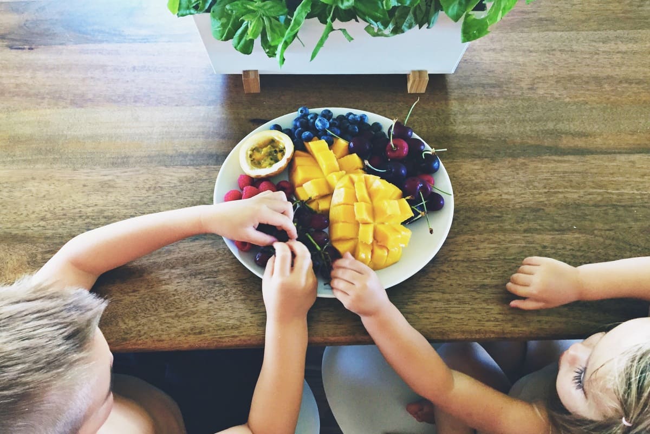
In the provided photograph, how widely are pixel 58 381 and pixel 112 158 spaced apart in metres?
0.48

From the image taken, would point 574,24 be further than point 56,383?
Yes

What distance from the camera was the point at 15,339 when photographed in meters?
0.52

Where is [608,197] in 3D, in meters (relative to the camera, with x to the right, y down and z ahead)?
(0.55, -0.04, 0.86)

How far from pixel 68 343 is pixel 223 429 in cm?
41

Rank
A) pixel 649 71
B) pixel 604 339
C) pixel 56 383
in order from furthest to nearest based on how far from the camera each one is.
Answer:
pixel 649 71, pixel 604 339, pixel 56 383

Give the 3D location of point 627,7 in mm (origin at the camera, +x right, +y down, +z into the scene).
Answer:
(733, -506, 1063)

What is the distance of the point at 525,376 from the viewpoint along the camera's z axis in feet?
2.92

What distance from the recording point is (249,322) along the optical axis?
2.40 feet

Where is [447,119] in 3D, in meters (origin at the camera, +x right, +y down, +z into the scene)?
(0.26, -0.21, 0.94)

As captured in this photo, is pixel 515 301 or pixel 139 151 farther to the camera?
pixel 139 151

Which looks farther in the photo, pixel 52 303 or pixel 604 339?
pixel 604 339

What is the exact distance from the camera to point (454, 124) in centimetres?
93

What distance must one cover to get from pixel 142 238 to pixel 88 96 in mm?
405

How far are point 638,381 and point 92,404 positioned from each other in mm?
742

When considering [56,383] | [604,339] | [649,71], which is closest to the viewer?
[56,383]

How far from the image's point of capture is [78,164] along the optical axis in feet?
2.86

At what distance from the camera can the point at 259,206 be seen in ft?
2.44

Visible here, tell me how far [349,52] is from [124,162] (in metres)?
0.51

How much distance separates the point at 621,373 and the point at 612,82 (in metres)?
0.67

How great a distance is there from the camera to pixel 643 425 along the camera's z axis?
23.0 inches

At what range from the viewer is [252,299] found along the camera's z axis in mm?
751

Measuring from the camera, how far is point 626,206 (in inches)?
33.4
